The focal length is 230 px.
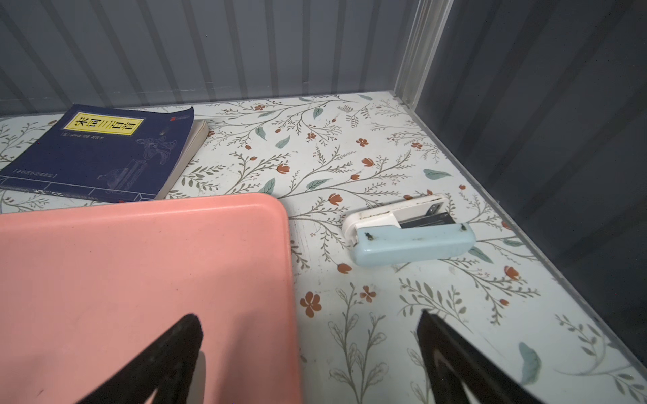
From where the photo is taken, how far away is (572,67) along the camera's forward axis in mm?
222

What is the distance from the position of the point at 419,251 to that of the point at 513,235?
11.7 cm

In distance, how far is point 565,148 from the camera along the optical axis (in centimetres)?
23.2

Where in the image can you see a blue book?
[101, 150]

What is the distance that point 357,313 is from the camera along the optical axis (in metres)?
0.17

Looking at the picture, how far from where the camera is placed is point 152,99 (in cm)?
39.0

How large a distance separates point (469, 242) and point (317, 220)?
0.428ft

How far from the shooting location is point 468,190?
25.9cm

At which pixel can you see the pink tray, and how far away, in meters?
[140,261], 0.187 meters

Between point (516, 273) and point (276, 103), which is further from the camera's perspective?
point (276, 103)

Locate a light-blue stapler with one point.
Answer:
(406,234)

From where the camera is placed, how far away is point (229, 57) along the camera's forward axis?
1.201ft

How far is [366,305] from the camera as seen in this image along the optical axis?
0.17 m

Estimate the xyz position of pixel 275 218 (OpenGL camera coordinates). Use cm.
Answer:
(-3.7, -1.7, -22.0)

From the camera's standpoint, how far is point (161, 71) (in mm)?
364

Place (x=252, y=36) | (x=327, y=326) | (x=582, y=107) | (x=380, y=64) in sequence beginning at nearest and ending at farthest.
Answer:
(x=327, y=326) < (x=582, y=107) < (x=252, y=36) < (x=380, y=64)

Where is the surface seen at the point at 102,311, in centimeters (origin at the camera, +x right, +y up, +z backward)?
(-15.0, -7.5, -16.1)

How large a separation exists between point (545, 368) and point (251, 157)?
30.9cm

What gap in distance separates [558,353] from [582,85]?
0.23 meters

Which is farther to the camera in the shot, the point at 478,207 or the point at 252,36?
the point at 252,36
